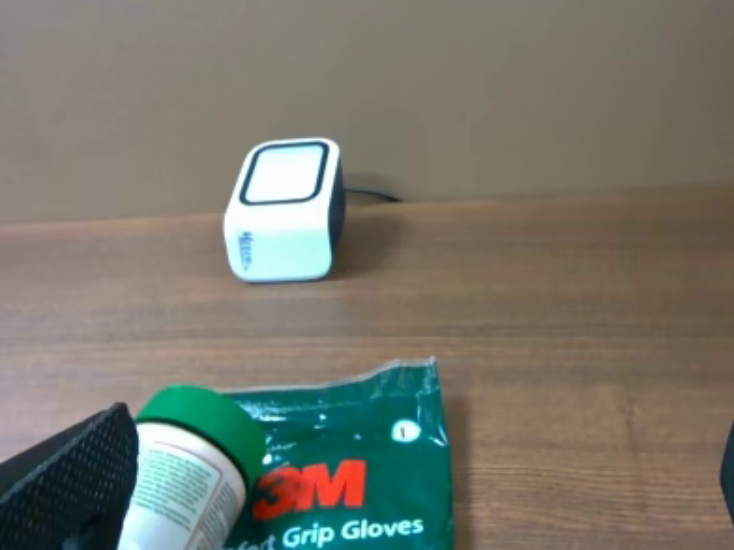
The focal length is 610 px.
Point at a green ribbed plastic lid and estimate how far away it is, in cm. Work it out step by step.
Location: (188, 406)
Opposite edges: (155, 393), (263, 460)
Span in the image = √((263 - 155)² + (460 - 393)²) = 127 px
True span ≈ 6.1 cm
Distance = focal length · true span / span in the image = 610 · 6.1 / 127 = 29.3 cm
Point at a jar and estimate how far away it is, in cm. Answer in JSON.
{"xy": [201, 453], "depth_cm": 26.5}
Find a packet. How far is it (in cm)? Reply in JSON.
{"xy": [351, 500], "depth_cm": 28.9}
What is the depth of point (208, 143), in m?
0.634
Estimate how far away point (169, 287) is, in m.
0.528
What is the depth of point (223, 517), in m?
0.263
